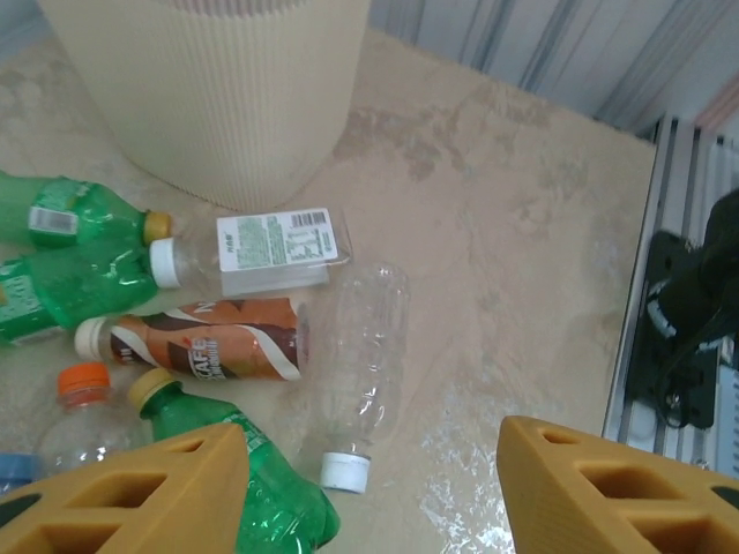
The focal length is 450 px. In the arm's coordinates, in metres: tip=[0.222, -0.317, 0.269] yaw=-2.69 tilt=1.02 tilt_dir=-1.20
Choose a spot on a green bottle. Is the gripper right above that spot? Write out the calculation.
Green bottle: at (271, 491)
Spot straight below the gripper: (326, 514)
Gap right in the image ≈ -0.033 m
Gap up in the image ≈ 0.012 m
Image right, in the arm's axes = (cos(yaw), sin(yaw)) = (cos(-2.69), sin(-2.69)) = (-0.900, -0.436)
Image up, in the arm's axes = (-sin(yaw), cos(yaw)) = (0.436, -0.900)
Move = gap right × image right + gap up × image up = -0.033 × (-0.900, -0.436) + 0.012 × (0.436, -0.900) = (0.035, 0.004) m
New position = tip + move = (0.222, -0.317) + (0.035, 0.004) = (0.257, -0.313) m
Length of the move = √(0.035² + 0.004²) = 0.035 m
Lined up (within 0.02 m)? 0.035 ≥ 0.02, so no
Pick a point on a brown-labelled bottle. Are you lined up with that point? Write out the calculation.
Brown-labelled bottle: at (209, 339)
Spot straight below the gripper: (326, 514)
Gap right in the image ≈ -0.084 m
Gap up in the image ≈ 0.103 m
Image right, in the arm's axes = (cos(yaw), sin(yaw)) = (cos(-2.69), sin(-2.69)) = (-0.900, -0.436)
Image up, in the arm's axes = (-sin(yaw), cos(yaw)) = (0.436, -0.900)
Move = gap right × image right + gap up × image up = -0.084 × (-0.900, -0.436) + 0.103 × (0.436, -0.900) = (0.121, -0.056) m
New position = tip + move = (0.222, -0.317) + (0.121, -0.056) = (0.343, -0.373) m
Length of the move = √(0.121² + (-0.056)²) = 0.133 m
Lined up (within 0.02 m)? 0.133 ≥ 0.02, so no
